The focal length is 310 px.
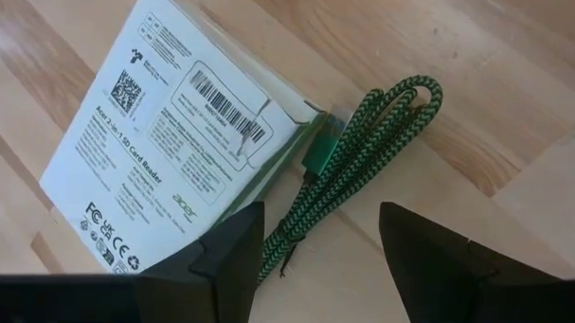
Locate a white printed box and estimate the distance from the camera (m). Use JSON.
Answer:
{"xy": [170, 150], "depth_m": 0.123}

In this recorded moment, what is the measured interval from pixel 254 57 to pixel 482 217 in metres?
0.117

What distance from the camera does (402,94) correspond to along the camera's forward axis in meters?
0.109

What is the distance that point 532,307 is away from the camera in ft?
0.151

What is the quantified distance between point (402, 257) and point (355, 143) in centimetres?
4.3

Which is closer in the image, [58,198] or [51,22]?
[58,198]

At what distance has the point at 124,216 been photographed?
13.6 centimetres

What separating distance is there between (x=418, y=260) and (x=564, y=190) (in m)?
0.070

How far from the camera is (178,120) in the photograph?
0.120 metres

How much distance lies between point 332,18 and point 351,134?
5.4 cm

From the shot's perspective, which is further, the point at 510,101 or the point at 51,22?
the point at 51,22

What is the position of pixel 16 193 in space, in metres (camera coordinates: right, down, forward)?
(-0.192, 0.023, 0.220)

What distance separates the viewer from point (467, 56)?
11.2 centimetres

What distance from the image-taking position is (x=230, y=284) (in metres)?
0.069

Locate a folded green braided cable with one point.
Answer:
[358, 168]

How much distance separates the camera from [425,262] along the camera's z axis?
0.076 m

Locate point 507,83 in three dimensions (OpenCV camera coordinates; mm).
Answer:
(79, -28, 108)

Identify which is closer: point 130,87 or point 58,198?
point 130,87

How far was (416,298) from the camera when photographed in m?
0.081
